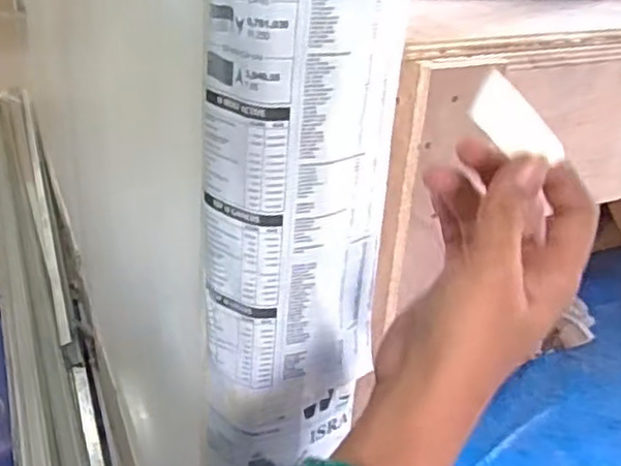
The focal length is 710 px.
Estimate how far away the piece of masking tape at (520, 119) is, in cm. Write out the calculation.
Opposite edges: (484, 78), (561, 162)
Actual size ~ 5.6 cm
Apparent size = sqrt((561 - 484)**2 + (162 - 78)**2) = 114 px
Depth = focal length * actual size / apparent size = 710 * 5.6 / 114 = 34.9 cm
